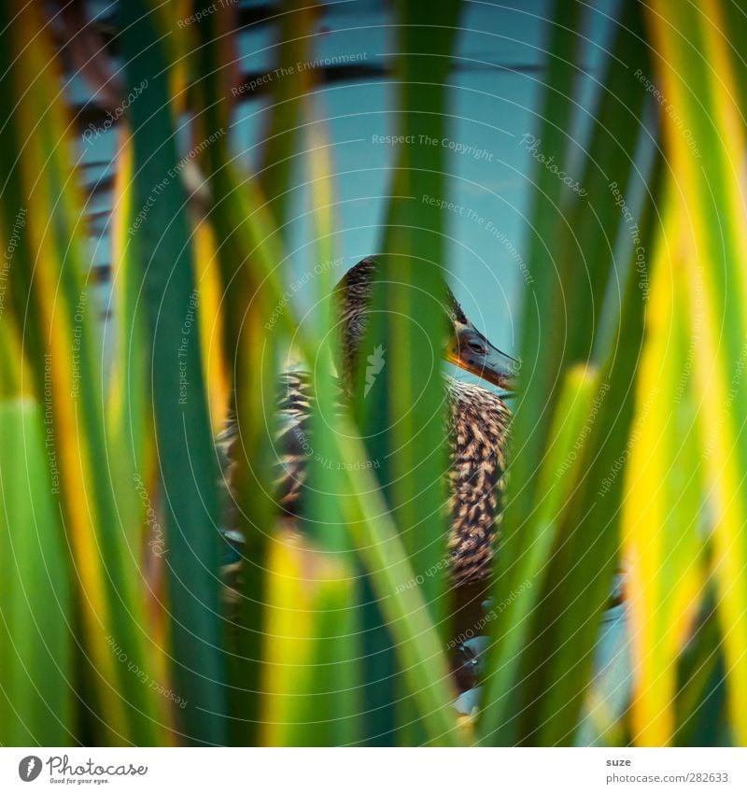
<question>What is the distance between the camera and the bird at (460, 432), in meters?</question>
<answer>Approx. 0.625 meters.</answer>
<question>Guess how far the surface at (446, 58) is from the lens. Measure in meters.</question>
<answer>Approx. 0.623 meters.</answer>
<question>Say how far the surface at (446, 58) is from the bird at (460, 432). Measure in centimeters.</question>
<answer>Approx. 25.5 centimeters.</answer>
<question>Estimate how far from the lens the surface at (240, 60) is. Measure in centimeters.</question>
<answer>Approx. 62.4 centimeters.</answer>
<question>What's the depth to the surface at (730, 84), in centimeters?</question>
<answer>Approx. 63.3 centimeters.</answer>
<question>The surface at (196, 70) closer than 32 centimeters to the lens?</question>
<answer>No.</answer>
